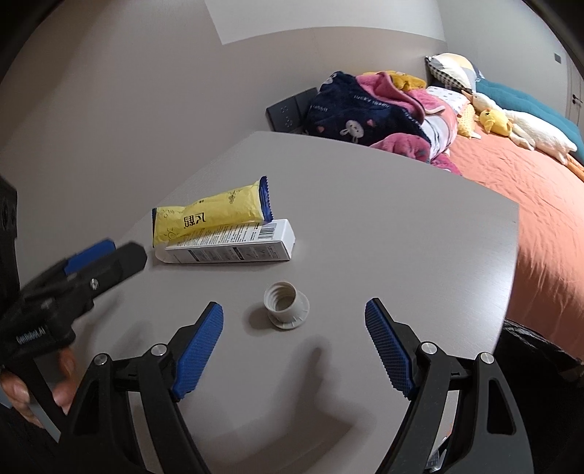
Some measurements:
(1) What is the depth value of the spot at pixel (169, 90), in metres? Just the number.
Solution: 0.272
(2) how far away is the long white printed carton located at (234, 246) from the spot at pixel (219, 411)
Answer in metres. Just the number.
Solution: 0.140
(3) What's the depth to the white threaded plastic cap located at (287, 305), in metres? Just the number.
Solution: 0.158
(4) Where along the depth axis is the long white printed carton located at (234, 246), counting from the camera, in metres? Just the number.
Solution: 0.194
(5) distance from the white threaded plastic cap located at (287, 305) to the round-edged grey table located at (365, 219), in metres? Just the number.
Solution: 0.110
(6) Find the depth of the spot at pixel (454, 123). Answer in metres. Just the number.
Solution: 0.560
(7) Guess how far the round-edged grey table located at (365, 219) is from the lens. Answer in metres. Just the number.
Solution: 0.205
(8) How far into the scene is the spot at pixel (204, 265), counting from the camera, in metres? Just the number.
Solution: 0.224
